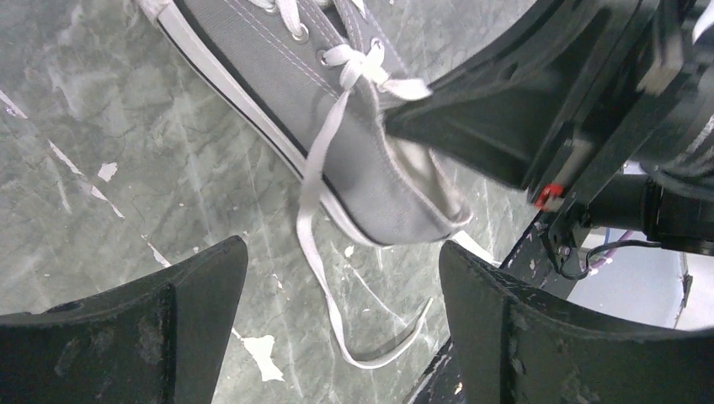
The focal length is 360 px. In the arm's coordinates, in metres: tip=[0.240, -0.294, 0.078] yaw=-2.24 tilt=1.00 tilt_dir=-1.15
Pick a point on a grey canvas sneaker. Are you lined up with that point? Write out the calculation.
Grey canvas sneaker: pixel (295, 58)
Where the gripper would land if lowered straight down: (270, 229)
Offset right in the image ~ -0.009 m (as if seen from straight overhead; perspective puts the point's pixel right of the landing spot)
Offset up in the image ~ 0.081 m
Image right, in the arm's axes = (cos(yaw), sin(yaw)) = (cos(-2.24), sin(-2.24)) = (-0.620, -0.784)
Image up, in the arm's axes = (-sin(yaw), cos(yaw)) = (0.784, -0.620)
Move = offset right * image right + offset up * image up = -0.009 * (-0.620, -0.784) + 0.081 * (0.784, -0.620) = (0.069, -0.043) m
New position = tip + move = (0.240, -0.294) + (0.069, -0.043) = (0.309, -0.337) m
Length of the move = sqrt(0.069**2 + (-0.043)**2) = 0.081 m
Lined up (within 0.02 m)? 0.081 >= 0.02, so no
